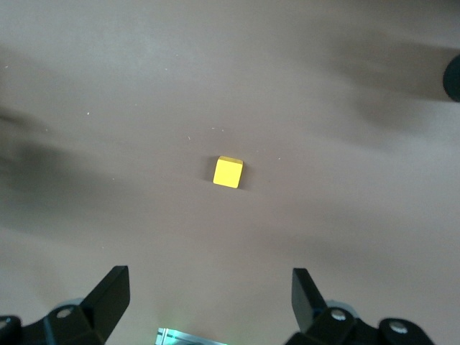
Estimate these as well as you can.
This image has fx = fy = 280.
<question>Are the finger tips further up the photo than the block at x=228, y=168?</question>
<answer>no</answer>
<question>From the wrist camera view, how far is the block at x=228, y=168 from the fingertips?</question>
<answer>38.7 centimetres</answer>
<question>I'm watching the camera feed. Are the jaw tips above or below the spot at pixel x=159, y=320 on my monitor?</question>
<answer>above</answer>
